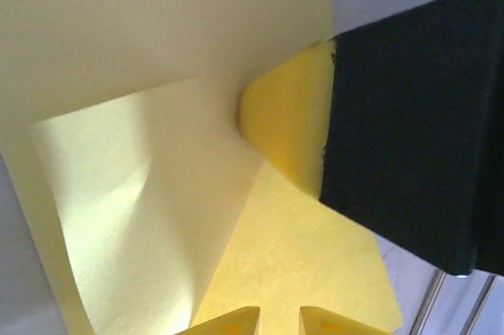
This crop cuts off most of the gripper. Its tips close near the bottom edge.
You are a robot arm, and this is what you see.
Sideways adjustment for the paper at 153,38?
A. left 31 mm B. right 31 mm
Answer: A
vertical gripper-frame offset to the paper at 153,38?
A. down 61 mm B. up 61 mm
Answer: B
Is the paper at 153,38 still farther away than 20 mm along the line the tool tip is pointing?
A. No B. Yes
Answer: B
